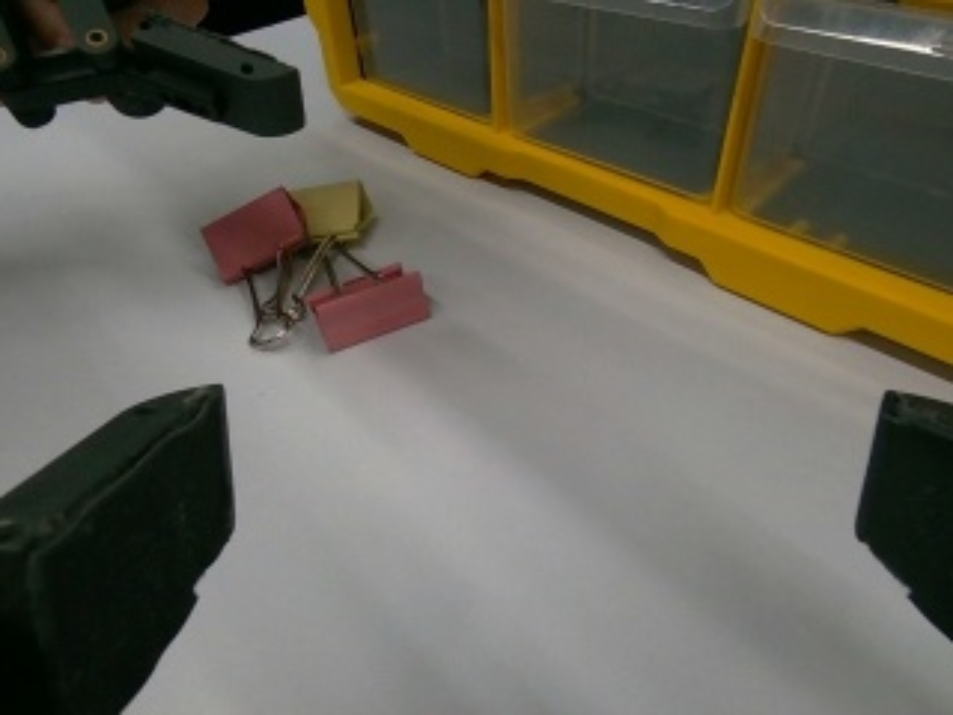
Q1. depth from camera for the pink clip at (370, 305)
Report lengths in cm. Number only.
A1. 24.5

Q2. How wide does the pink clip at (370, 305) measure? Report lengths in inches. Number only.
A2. 0.9

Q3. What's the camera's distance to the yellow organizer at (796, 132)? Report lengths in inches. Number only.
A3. 8.6

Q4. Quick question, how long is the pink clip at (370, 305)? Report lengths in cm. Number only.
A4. 4.0

